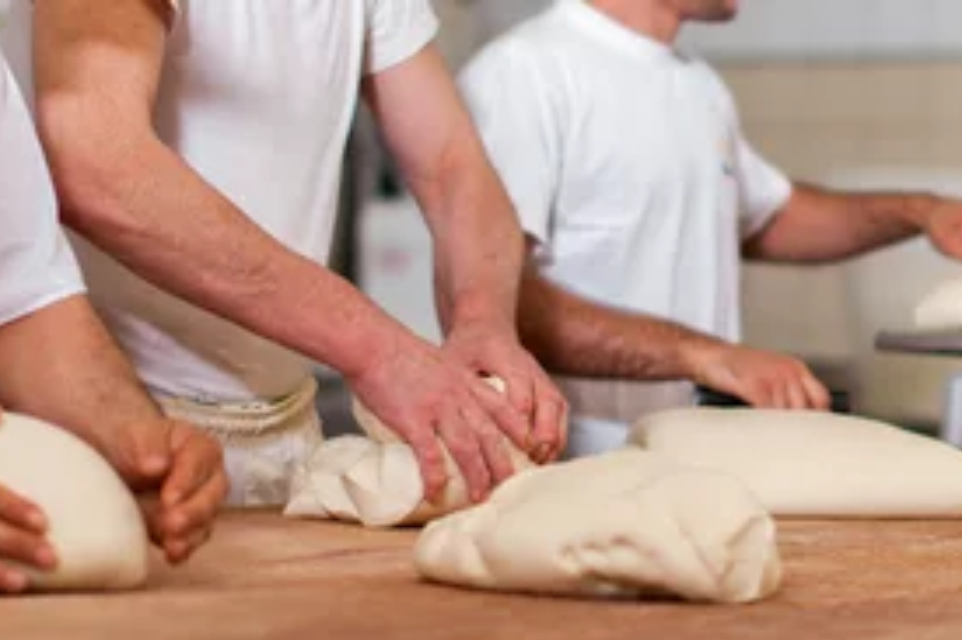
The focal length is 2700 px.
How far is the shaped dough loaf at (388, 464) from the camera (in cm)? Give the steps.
Edges: (322, 442), (534, 467)
True size: about 17.0 cm
Size in pixels = sqrt((534 - 322)^2 + (467 - 442)^2) = 213 px
Distance from the camera = focal length * true size / size in pixels = 2700 * 17.0 / 213 = 215.5 cm
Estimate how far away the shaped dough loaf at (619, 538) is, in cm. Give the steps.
Edges: (415, 542), (781, 563)
True size: about 22.0 cm
Size in pixels = sqrt((781 - 415)^2 + (563 - 542)^2) = 367 px
Distance from the camera = focal length * true size / size in pixels = 2700 * 22.0 / 367 = 161.9 cm
